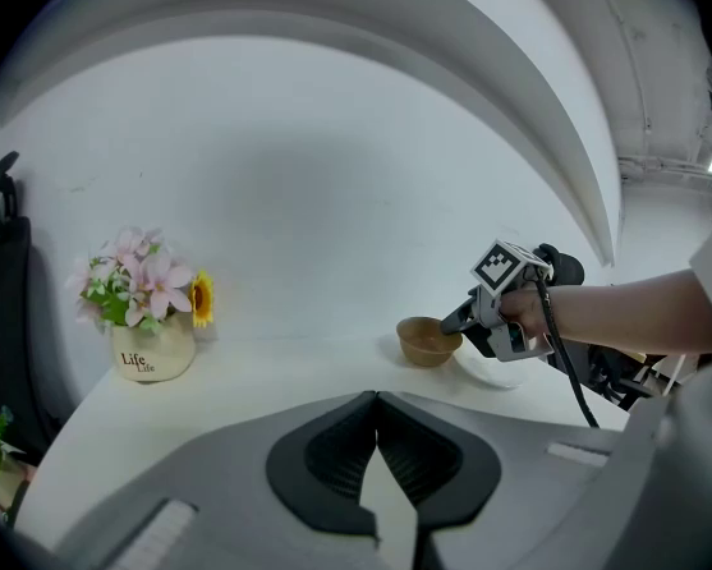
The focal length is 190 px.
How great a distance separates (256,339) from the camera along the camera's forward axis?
1.064 feet

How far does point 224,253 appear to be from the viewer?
0.280 metres

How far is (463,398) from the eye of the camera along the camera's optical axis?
0.223m

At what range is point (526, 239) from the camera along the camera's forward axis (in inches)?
20.94

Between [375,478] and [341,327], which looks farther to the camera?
[341,327]

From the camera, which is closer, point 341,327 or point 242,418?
point 242,418

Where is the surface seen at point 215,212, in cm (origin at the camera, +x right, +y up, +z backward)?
(-21.9, 11.4, -26.2)

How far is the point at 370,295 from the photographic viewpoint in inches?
14.92

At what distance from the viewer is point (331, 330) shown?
14.48 inches

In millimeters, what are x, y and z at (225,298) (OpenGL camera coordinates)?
(-219, -20, -295)

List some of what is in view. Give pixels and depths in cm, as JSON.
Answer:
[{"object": "sunflower", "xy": [202, 300], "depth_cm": 25.9}]

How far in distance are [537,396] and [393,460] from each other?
316mm

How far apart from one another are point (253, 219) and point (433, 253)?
0.358 meters

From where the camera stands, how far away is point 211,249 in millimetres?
272

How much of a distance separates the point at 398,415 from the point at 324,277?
28.5 cm

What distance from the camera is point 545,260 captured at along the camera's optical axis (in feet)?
1.844

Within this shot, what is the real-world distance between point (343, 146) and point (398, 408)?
37.2 centimetres

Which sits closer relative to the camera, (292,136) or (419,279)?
(292,136)
